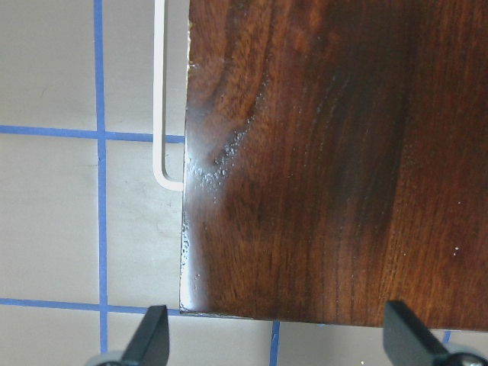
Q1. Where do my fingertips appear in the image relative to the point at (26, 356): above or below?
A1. above

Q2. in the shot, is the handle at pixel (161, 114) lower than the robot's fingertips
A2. no

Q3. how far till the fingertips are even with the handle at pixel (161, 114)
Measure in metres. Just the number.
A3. 0.160

